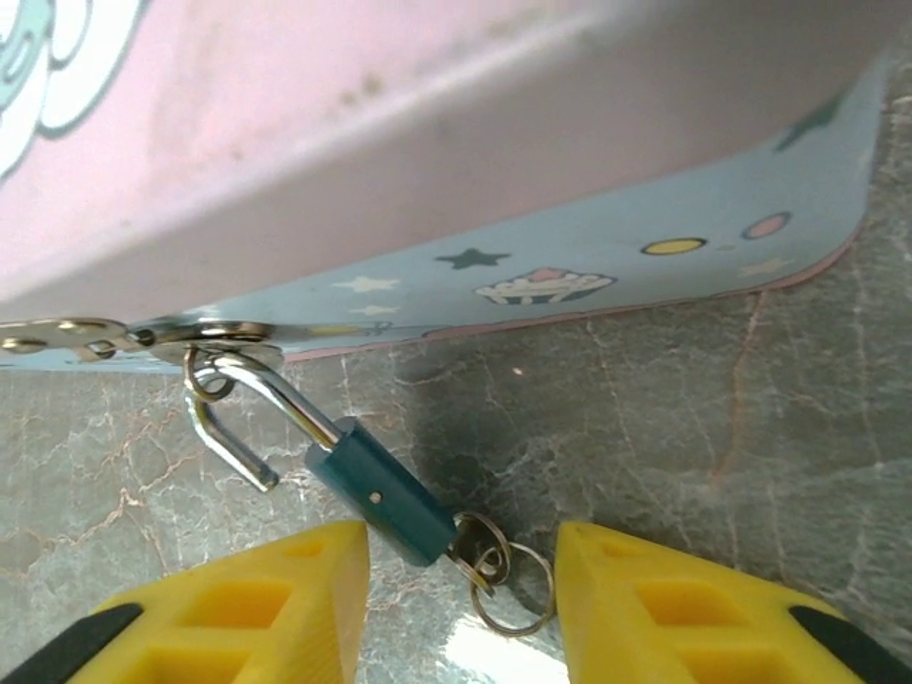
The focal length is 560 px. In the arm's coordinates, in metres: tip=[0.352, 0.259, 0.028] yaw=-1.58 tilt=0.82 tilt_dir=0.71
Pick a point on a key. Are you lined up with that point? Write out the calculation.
Key: pixel (466, 542)
Going straight down, the gripper lands at: (497, 535)
Error right in the picture ≈ -0.007 m
Error up in the picture ≈ -0.002 m
Picture right, in the arm's axes = (cos(yaw), sin(yaw)) = (cos(-1.58), sin(-1.58)) = (-0.009, -1.000)
Picture up, in the arm's axes = (-sin(yaw), cos(yaw)) = (1.000, -0.009)
Move = error right · picture right + error up · picture up = -0.007 · (-0.009, -1.000) + (-0.002) · (1.000, -0.009) = (-0.002, 0.007) m
Goal = tip + move = (0.352, 0.259) + (-0.002, 0.007) = (0.350, 0.266) m
Length of the move = √((-0.002)² + 0.007²) = 0.007 m
Lined up (within 0.02 m)? 0.007 < 0.02, so yes
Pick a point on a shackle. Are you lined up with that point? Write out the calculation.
Shackle: pixel (250, 413)
Going straight down, the gripper lands at: (497, 535)
Error right in the picture ≈ -0.075 m
Error up in the picture ≈ 0.022 m
Picture right, in the arm's axes = (cos(yaw), sin(yaw)) = (cos(-1.58), sin(-1.58)) = (-0.009, -1.000)
Picture up, in the arm's axes = (-sin(yaw), cos(yaw)) = (1.000, -0.009)
Move = error right · picture right + error up · picture up = -0.075 · (-0.009, -1.000) + 0.022 · (1.000, -0.009) = (0.023, 0.075) m
Goal = tip + move = (0.352, 0.259) + (0.023, 0.075) = (0.375, 0.334) m
Length of the move = √(0.023² + 0.075²) = 0.078 m
Lined up (within 0.02 m)? 0.078 ≥ 0.02, so no
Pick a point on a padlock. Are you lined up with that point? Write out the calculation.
Padlock: pixel (378, 492)
Going straight down, the gripper lands at: (497, 535)
Error right in the picture ≈ -0.012 m
Error up in the picture ≈ 0.009 m
Picture right, in the arm's axes = (cos(yaw), sin(yaw)) = (cos(-1.58), sin(-1.58)) = (-0.009, -1.000)
Picture up, in the arm's axes = (-sin(yaw), cos(yaw)) = (1.000, -0.009)
Move = error right · picture right + error up · picture up = -0.012 · (-0.009, -1.000) + 0.009 · (1.000, -0.009) = (0.009, 0.012) m
Goal = tip + move = (0.352, 0.259) + (0.009, 0.012) = (0.361, 0.271) m
Length of the move = √(0.009² + 0.012²) = 0.015 m
Lined up (within 0.02 m)? 0.015 < 0.02, so yes
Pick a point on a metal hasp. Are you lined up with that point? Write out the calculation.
Metal hasp: pixel (214, 339)
Going straight down, the gripper lands at: (497, 535)
Error right in the picture ≈ -0.019 m
Error up in the picture ≈ 0.034 m
Picture right, in the arm's axes = (cos(yaw), sin(yaw)) = (cos(-1.58), sin(-1.58)) = (-0.009, -1.000)
Picture up, in the arm's axes = (-sin(yaw), cos(yaw)) = (1.000, -0.009)
Move = error right · picture right + error up · picture up = -0.019 · (-0.009, -1.000) + 0.034 · (1.000, -0.009) = (0.034, 0.019) m
Goal = tip + move = (0.352, 0.259) + (0.034, 0.019) = (0.386, 0.278) m
Length of the move = √(0.034² + 0.019²) = 0.039 m
Lined up (within 0.02 m)? 0.039 ≥ 0.02, so no
